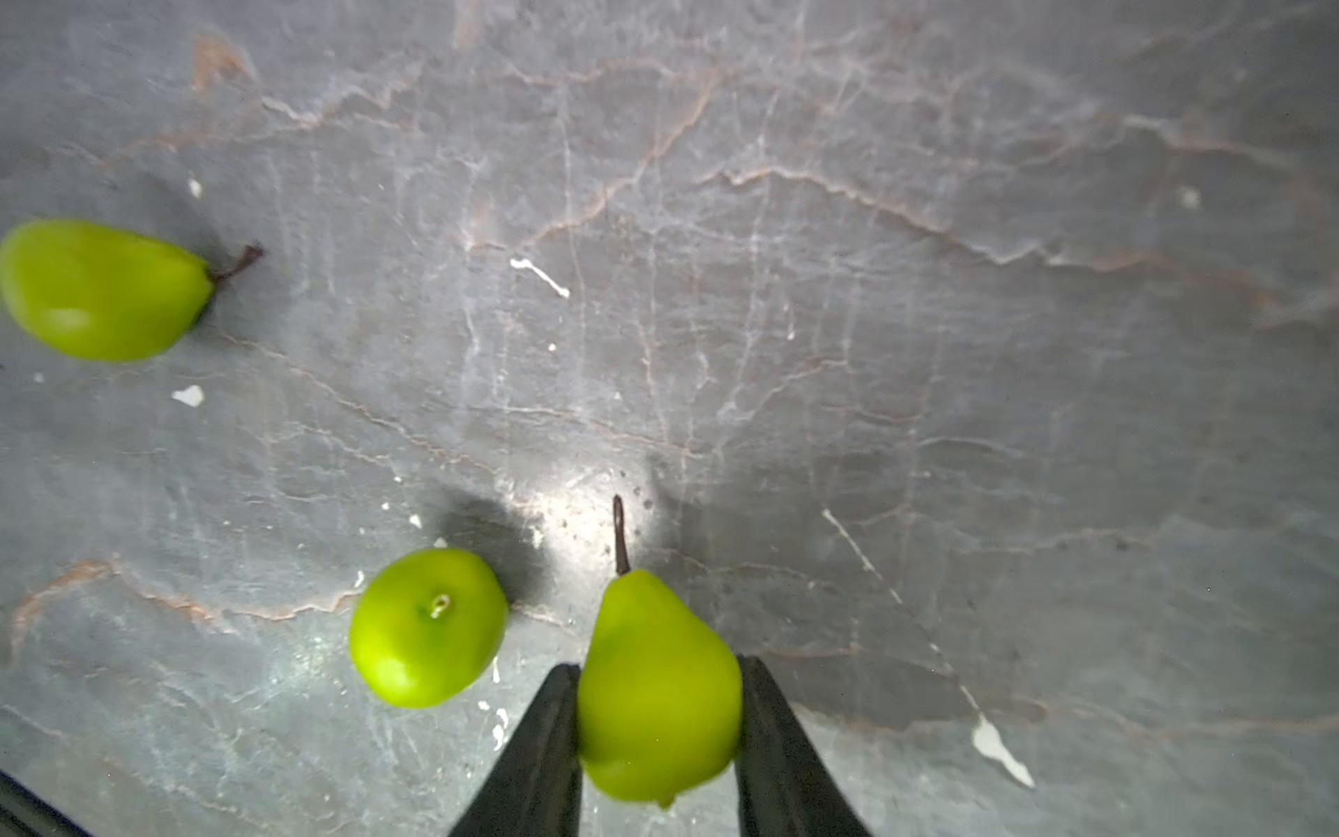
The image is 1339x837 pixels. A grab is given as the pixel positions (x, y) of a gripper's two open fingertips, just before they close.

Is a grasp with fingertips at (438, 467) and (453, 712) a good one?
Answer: Yes

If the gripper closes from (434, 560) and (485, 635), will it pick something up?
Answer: No

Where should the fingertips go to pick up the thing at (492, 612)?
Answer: [[392, 506], [527, 688]]

